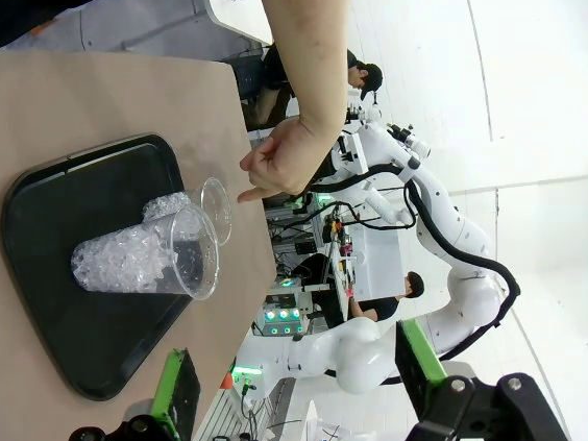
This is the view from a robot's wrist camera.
Relative to the camera, the surface at (130,261) sits at a depth of 0.33 m.
The 3D distance between the surface at (130,261) and the surface at (368,253) comes to 2.55 m.
The camera is separated from the surface at (368,253) by 2.77 m.
The surface at (93,29) sits 1.44 m from the camera.
From the viewpoint of this photo, the surface at (472,15) is 3.11 m away.
